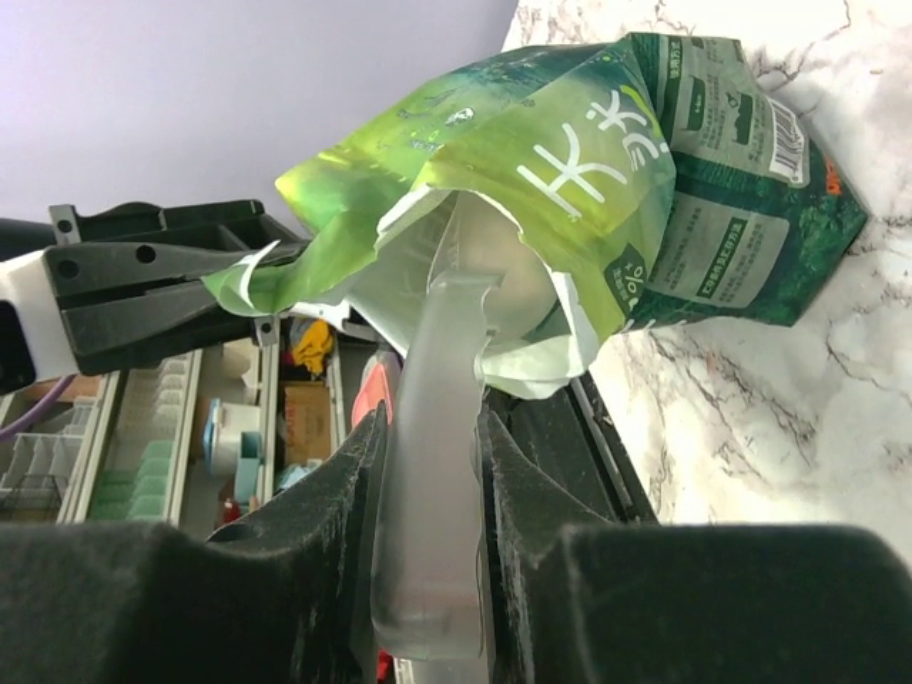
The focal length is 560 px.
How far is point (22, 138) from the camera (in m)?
0.620
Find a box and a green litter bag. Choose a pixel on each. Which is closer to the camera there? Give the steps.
Box: at (308, 413), depth ≈ 242.1 cm
Green litter bag: at (660, 146), depth ≈ 19.2 cm
Depths: 19.2 < 242.1
Closer: green litter bag
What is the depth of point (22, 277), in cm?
25.1
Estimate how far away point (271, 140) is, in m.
0.681
